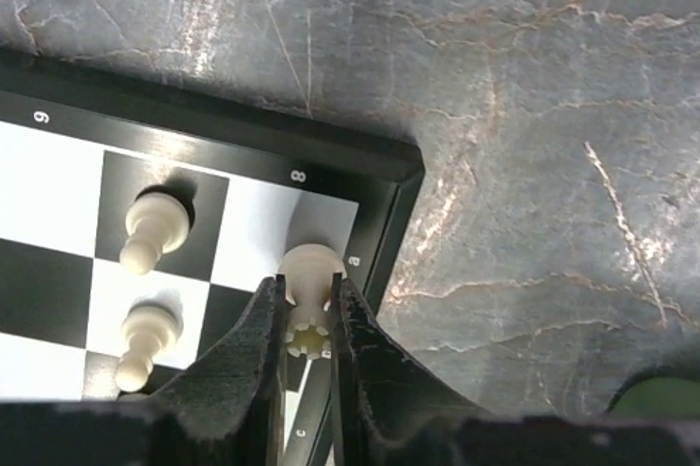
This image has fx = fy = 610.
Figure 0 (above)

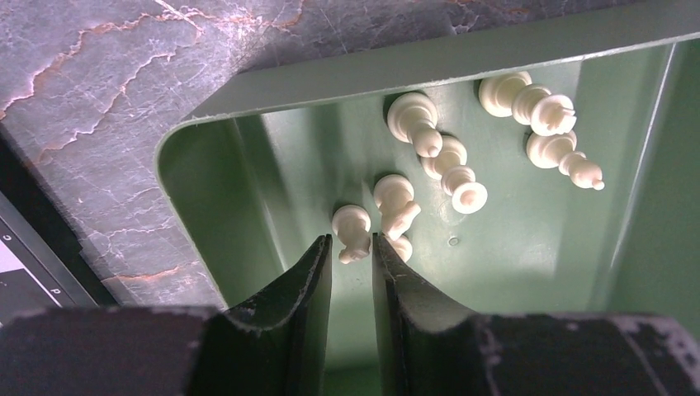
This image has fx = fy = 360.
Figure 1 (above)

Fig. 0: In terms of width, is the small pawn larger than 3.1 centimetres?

no

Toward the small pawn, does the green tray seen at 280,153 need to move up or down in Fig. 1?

down

